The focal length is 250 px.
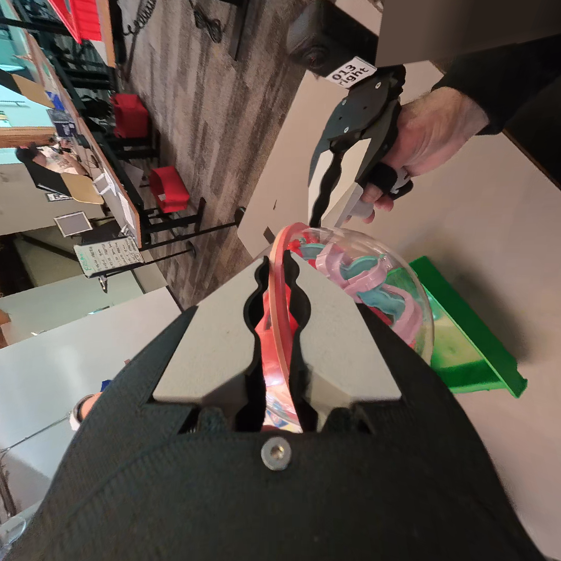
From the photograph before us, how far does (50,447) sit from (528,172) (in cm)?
520.6

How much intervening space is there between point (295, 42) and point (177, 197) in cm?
288.3

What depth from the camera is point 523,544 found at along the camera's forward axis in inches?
1.64

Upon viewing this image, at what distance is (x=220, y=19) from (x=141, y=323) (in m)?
4.334

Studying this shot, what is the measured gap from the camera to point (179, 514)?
0.041 m

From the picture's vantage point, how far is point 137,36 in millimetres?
2388

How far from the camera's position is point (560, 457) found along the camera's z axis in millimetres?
478

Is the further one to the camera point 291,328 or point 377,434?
point 291,328

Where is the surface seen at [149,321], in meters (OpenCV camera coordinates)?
(-2.426, 0.774, 4.502)

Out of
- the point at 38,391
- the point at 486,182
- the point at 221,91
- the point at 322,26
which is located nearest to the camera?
the point at 322,26

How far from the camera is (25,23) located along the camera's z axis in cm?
222.9

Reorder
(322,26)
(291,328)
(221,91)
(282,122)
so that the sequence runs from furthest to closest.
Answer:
(221,91) → (282,122) → (322,26) → (291,328)

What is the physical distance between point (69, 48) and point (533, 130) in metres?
5.301

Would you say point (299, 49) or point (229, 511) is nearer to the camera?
point (229, 511)

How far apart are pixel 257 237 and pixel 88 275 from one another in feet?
3.793

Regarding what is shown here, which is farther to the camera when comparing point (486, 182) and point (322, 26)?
point (486, 182)

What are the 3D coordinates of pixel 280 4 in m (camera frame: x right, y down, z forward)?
(-0.005, -1.396, 1.260)

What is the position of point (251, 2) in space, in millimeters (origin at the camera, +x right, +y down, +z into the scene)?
(-161, -1525, 1367)

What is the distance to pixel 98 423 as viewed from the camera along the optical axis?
0.187 ft

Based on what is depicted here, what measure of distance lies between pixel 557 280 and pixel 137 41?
3.593 meters

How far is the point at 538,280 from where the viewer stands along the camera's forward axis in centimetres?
40.7

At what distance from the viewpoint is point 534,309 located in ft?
1.396

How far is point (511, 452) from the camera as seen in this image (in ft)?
1.781
